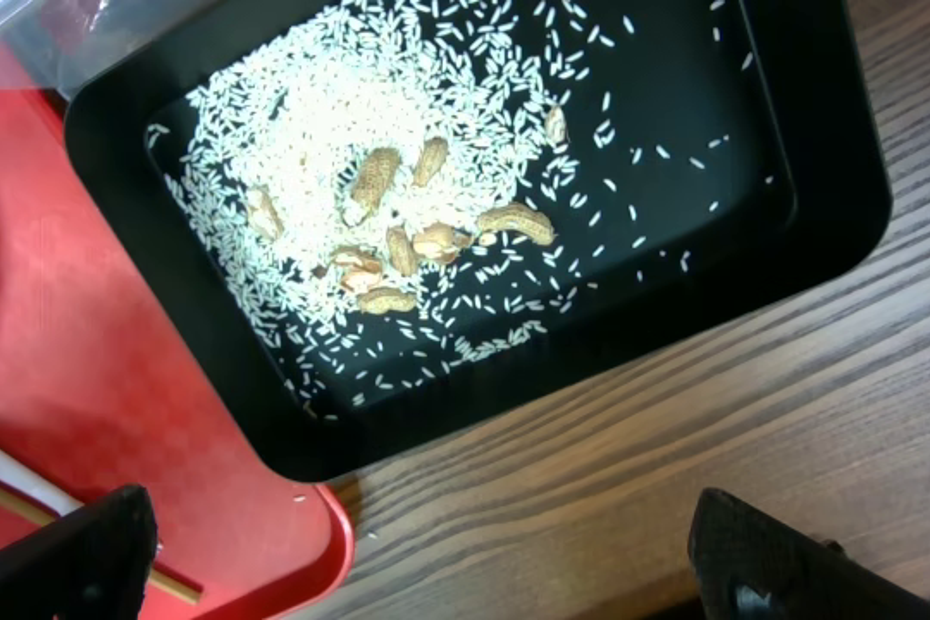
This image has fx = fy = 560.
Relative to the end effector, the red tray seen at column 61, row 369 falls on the left.
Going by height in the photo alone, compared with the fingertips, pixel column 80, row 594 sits lower.
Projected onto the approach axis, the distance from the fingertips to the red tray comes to 17 centimeters.
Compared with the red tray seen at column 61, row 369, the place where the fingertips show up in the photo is lower.
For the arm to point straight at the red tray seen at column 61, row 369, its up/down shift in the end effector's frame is 8 centimeters down.
